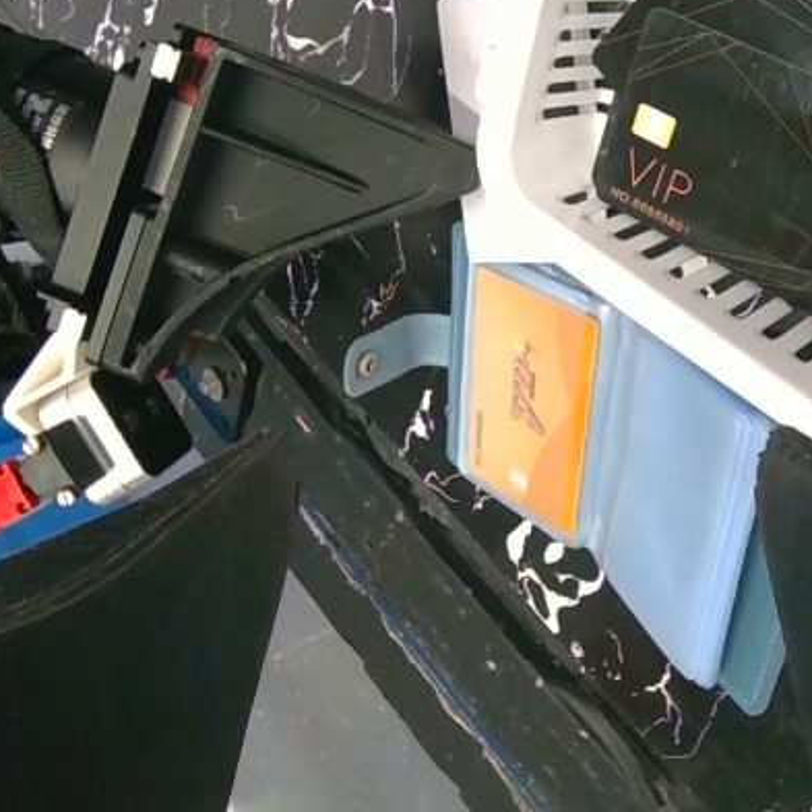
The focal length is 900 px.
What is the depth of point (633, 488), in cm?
27.8
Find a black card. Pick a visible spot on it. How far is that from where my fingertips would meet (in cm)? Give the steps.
Where the fingertips would meet: pixel (525, 440), depth ≈ 14.9 cm
Black card: pixel (757, 160), depth ≈ 21.6 cm
Forward = object depth - fingertip depth = 21.6 - 14.9 = 6.7 cm
Right of the fingertips ≈ 5.5 cm
Down from the fingertips ≈ -5.9 cm
Straight-line distance = √(forward² + right² + down²) = √(6.7² + 5.5² + (-5.9)²) = 10.5 cm
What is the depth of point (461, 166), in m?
0.26
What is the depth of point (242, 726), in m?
0.12
